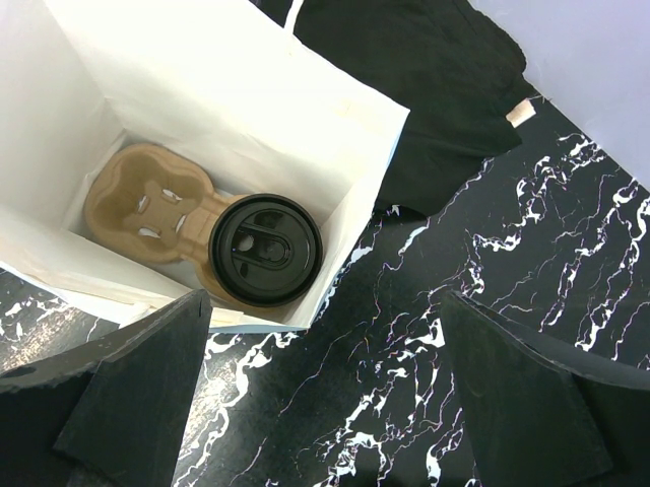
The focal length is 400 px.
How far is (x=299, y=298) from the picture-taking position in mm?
311

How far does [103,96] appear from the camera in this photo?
0.314 m

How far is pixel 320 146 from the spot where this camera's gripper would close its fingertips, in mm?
133

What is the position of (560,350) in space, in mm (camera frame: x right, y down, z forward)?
(52, 23, 89)

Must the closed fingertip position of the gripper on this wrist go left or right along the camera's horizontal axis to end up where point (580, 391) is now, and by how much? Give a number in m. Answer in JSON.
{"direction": "right", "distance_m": 0.045}

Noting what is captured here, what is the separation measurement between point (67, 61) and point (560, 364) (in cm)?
31.9

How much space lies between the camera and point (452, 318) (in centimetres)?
13.7

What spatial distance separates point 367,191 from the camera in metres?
0.183

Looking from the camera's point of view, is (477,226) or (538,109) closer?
(477,226)

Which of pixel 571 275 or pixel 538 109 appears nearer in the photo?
pixel 571 275

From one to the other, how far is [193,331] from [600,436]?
0.110 meters

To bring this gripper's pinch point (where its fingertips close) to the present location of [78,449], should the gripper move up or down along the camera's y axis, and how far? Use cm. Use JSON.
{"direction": "down", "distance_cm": 1.7}

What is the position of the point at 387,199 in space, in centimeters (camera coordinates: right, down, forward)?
(6.0, -5.0, 40.9)

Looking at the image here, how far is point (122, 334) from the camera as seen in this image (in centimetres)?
10.0

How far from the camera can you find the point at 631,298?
0.507m

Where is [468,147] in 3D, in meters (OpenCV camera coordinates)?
(0.155, -0.111, 0.440)

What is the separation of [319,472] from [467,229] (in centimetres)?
31.5

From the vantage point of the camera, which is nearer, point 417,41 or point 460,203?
point 417,41

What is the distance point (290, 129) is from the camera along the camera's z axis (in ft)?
0.838

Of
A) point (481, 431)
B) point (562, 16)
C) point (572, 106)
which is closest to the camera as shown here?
point (481, 431)

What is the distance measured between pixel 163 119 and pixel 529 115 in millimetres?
442

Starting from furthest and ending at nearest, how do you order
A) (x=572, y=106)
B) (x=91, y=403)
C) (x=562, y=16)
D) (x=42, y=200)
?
(x=572, y=106), (x=562, y=16), (x=42, y=200), (x=91, y=403)

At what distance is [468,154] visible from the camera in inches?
17.34

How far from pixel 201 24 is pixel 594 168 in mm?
541

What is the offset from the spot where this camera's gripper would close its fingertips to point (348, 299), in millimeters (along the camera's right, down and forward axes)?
(23, 37, 287)

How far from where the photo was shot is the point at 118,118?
0.349 m

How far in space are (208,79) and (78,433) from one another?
226 mm
